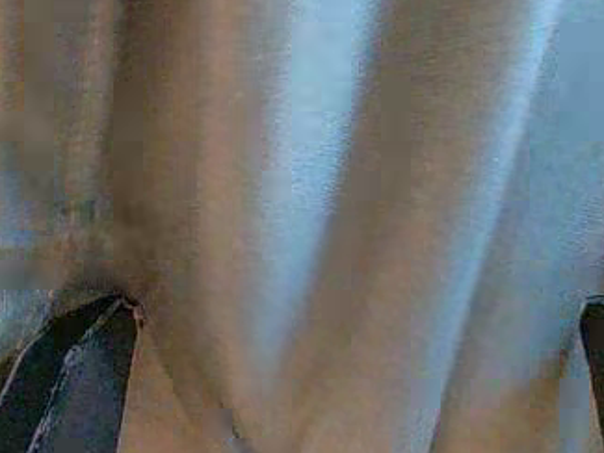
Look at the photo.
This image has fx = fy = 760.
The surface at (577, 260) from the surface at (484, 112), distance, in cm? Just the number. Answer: 3
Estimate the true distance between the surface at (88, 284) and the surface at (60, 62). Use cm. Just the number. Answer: 3
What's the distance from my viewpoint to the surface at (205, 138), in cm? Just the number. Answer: 8
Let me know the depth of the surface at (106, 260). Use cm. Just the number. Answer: 9
